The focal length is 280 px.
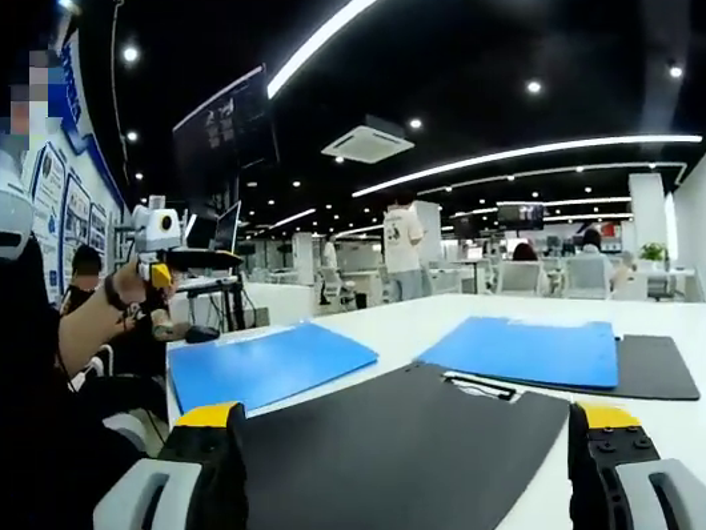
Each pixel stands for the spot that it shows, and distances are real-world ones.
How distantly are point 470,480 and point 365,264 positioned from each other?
5592 mm

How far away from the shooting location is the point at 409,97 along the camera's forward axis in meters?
2.888

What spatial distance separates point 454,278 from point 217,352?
3708 millimetres

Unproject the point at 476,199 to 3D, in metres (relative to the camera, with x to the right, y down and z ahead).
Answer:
(2.750, -1.547, 5.881)

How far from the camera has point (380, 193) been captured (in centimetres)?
573.2

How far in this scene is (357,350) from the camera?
46.3cm

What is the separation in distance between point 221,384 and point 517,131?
4.449 metres

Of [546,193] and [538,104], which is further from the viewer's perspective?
[546,193]

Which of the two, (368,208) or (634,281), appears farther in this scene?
(368,208)

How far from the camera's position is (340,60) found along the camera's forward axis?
2256mm

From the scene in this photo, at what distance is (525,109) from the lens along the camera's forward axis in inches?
107.94

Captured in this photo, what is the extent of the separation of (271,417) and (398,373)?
0.186m

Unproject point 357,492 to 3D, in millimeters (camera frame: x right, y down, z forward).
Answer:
(-5, 162, 156)

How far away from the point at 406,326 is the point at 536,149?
4210 mm

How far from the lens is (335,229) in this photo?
5982mm

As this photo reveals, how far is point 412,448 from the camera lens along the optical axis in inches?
8.03

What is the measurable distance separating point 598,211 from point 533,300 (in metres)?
6.278

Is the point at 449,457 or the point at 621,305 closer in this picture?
the point at 449,457

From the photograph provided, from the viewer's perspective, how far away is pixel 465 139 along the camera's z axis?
3767 mm

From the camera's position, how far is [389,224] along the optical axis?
287.2cm

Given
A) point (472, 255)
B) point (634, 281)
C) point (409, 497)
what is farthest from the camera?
point (472, 255)

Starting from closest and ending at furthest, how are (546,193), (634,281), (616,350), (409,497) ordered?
1. (409,497)
2. (616,350)
3. (634,281)
4. (546,193)

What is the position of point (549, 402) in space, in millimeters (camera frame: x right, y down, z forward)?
(205, 149, 222)
